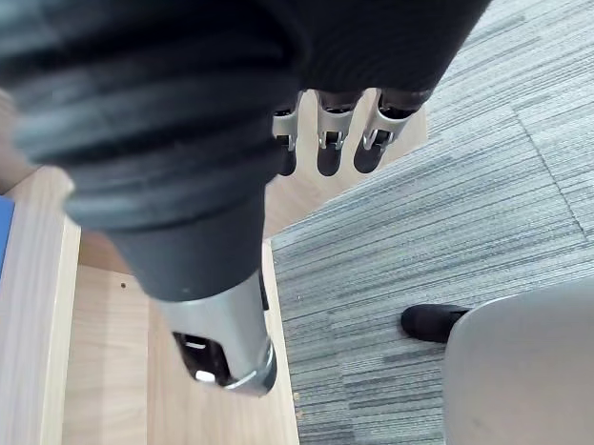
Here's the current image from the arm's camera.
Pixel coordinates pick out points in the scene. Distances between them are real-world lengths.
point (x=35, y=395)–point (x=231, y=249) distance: 32.6 centimetres
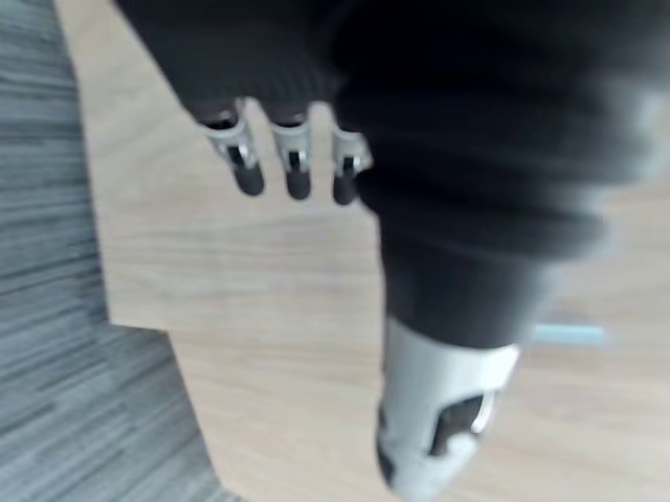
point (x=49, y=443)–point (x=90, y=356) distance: 14.3 centimetres
